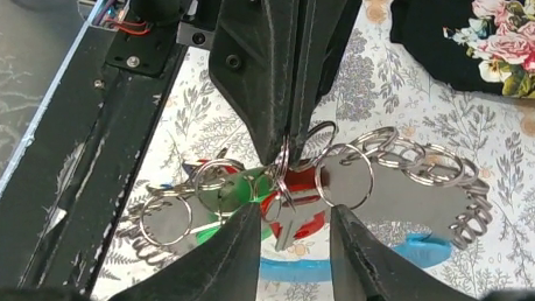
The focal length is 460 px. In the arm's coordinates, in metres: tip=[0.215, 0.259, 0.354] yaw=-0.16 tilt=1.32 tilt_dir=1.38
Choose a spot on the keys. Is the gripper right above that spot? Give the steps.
Keys: pixel (298, 209)
Spot straight below the gripper: (287, 233)
Error right in the image ≈ 0.003 m
Error up in the image ≈ 0.008 m
Image right, in the arm's axes = (cos(yaw), sin(yaw)) = (cos(-0.16), sin(-0.16)) = (0.987, -0.159)
Image up, in the arm's axes = (-sin(yaw), cos(yaw)) = (0.159, 0.987)
Move = error right × image right + error up × image up = 0.003 × (0.987, -0.159) + 0.008 × (0.159, 0.987) = (0.004, 0.007) m
Goal = tip + move = (0.215, 0.259) + (0.004, 0.007) = (0.219, 0.266) m
Length of the move = √(0.004² + 0.007²) = 0.008 m
Lined up (within 0.02 m)? 0.008 < 0.02, so yes
